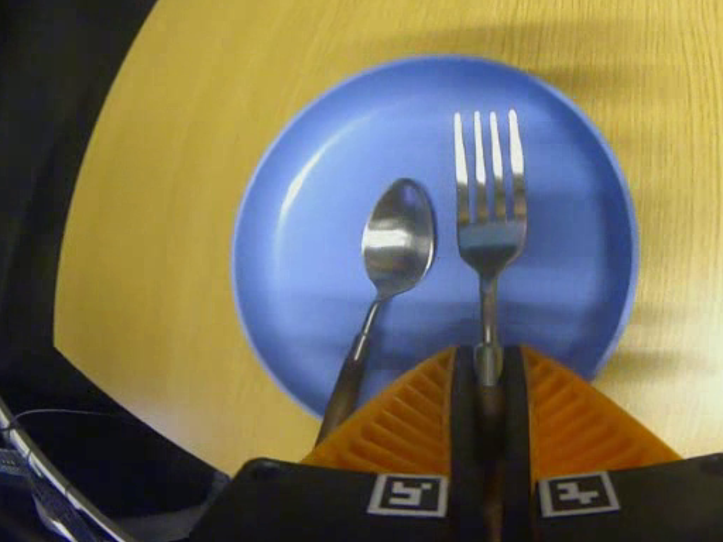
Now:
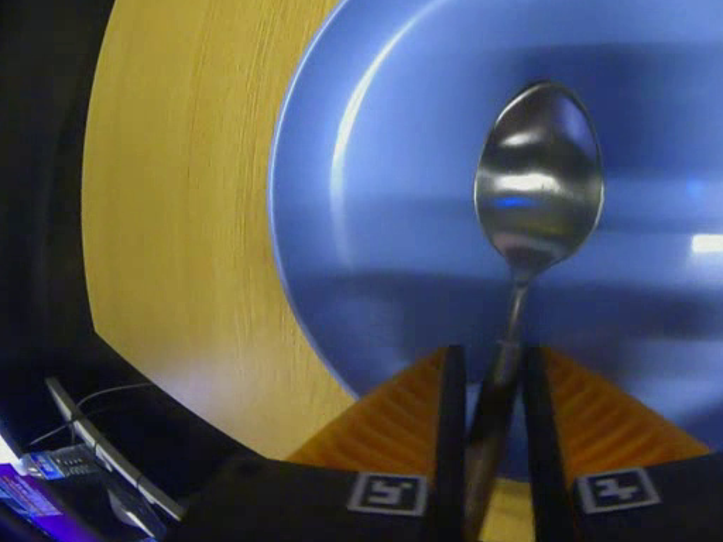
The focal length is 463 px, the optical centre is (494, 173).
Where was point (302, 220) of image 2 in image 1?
[252, 266]
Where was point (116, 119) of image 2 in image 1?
[109, 173]
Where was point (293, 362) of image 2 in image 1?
[226, 375]
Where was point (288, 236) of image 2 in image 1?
[243, 275]
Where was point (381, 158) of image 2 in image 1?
[307, 227]
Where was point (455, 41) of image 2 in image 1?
[362, 153]
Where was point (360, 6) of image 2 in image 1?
[304, 124]
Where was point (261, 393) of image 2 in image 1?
[198, 401]
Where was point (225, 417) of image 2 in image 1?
[163, 424]
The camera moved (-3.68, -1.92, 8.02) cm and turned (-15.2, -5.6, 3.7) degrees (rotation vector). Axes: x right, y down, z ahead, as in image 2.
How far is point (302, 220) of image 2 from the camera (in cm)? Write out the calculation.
In image 1: (252, 266)
Lens distortion: too large to triangulate
Depth ≈ 16.1 cm
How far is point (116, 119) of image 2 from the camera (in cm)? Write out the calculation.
In image 1: (109, 173)
Lens distortion: too large to triangulate
Depth ≈ 27.6 cm
